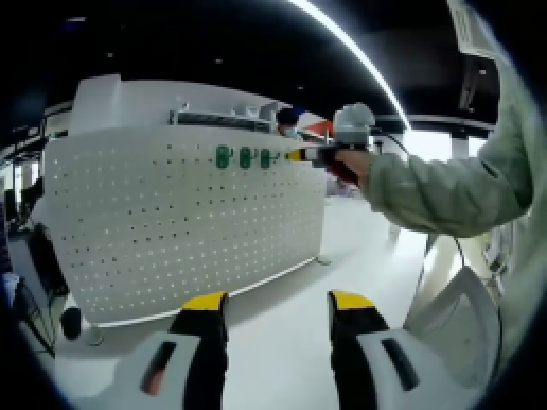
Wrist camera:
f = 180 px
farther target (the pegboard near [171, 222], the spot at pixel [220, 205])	The spot at pixel [220, 205]
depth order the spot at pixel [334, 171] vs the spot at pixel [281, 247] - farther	The spot at pixel [281, 247]
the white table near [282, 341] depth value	26.3 centimeters
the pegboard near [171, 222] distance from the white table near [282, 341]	29.1 centimeters
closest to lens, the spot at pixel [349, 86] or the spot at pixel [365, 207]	The spot at pixel [365, 207]
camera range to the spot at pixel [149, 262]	25.8 centimeters
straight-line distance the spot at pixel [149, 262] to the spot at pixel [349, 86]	408.4 centimeters
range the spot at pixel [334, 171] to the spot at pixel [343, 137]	6.8 centimeters
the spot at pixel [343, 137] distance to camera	27.6 centimeters
